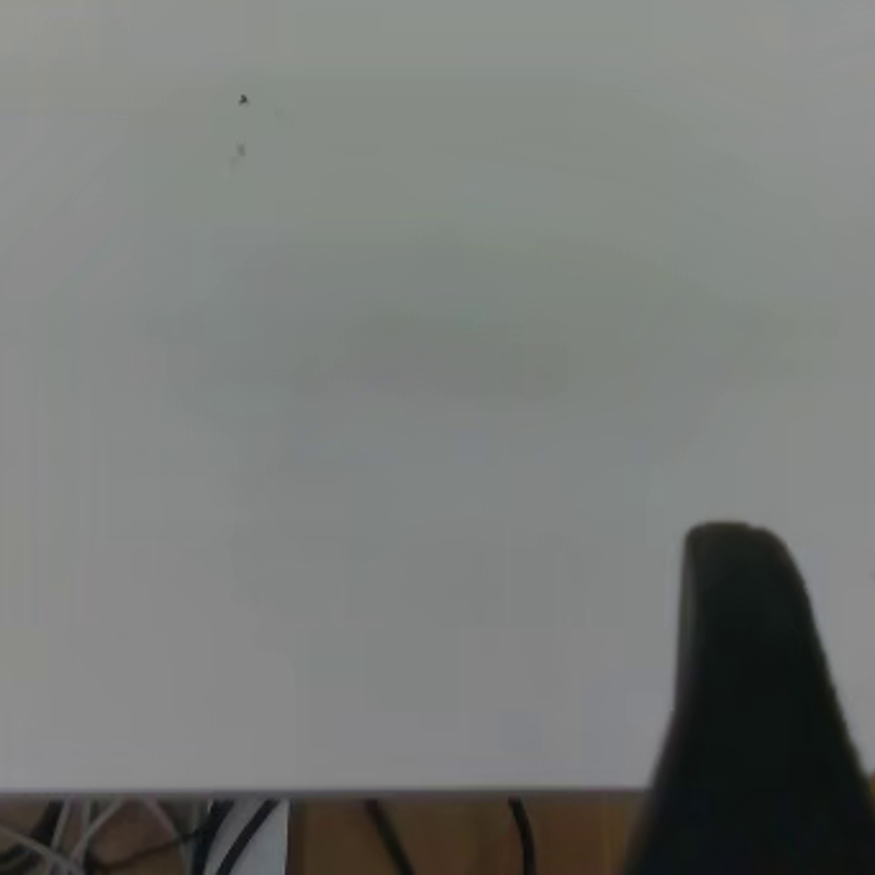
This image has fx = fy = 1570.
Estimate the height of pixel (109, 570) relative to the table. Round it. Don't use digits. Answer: zero centimetres
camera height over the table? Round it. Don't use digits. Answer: forty-eight centimetres
